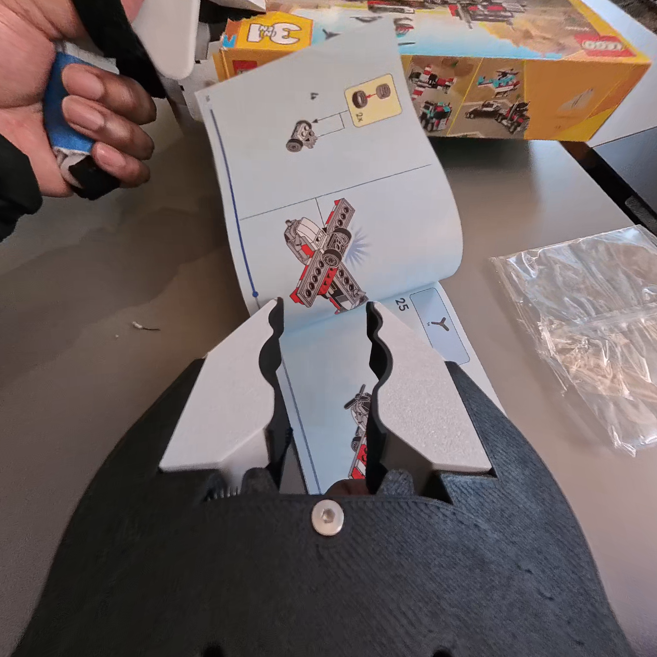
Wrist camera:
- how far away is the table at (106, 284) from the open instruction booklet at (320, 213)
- 18 centimetres
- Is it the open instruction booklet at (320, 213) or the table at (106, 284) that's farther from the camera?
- the table
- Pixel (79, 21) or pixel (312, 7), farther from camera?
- pixel (312, 7)
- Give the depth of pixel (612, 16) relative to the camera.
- 30 centimetres
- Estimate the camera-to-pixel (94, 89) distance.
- 16 centimetres
